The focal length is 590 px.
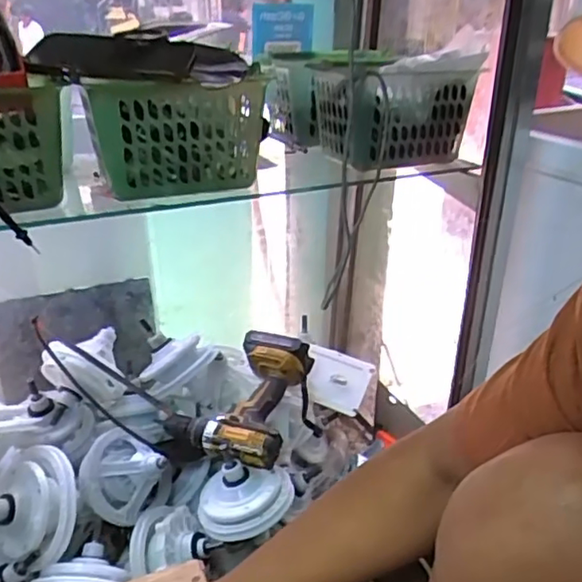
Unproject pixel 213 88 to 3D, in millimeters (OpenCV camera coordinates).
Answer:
(-80, -210, 612)

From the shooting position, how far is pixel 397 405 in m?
1.151

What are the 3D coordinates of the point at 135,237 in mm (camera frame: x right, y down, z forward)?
(-316, -109, 1199)

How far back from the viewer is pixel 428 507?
1.427 ft

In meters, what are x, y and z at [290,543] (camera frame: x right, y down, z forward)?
(0.000, 0.192, 0.449)

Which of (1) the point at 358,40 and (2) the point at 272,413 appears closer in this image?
(2) the point at 272,413

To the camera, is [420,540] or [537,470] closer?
[537,470]

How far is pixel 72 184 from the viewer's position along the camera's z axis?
0.742 metres

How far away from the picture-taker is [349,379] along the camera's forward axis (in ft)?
3.525

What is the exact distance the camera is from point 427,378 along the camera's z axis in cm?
170.6

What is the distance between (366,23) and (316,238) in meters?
0.417

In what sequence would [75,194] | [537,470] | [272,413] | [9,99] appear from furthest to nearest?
[272,413] → [75,194] → [9,99] → [537,470]

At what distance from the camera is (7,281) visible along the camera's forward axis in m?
1.156

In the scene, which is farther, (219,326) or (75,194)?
(219,326)

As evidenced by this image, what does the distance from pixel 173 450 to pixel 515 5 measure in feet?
2.629

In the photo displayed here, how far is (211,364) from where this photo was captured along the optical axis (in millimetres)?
1033

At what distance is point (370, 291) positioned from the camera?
1.184m

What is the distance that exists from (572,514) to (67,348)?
0.847 meters

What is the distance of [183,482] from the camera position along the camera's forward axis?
1009mm

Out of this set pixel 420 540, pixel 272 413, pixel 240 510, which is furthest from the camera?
pixel 272 413

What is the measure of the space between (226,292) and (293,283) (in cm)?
15.5

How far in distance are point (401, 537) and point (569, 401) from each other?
0.188m

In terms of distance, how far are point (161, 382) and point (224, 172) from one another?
1.591 ft
